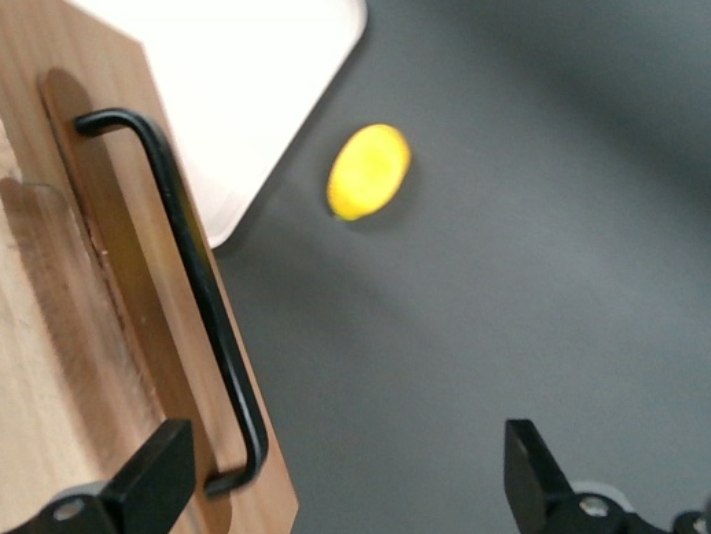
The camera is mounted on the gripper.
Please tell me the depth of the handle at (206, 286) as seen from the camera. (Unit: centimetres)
approx. 17.3 centimetres
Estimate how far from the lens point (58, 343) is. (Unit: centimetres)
approx. 14.4 centimetres
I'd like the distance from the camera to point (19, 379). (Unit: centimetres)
approx. 21.8 centimetres
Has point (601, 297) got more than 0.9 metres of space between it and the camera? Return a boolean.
false
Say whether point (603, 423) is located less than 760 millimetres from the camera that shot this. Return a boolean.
true
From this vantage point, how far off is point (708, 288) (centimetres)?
approx. 44.8 centimetres
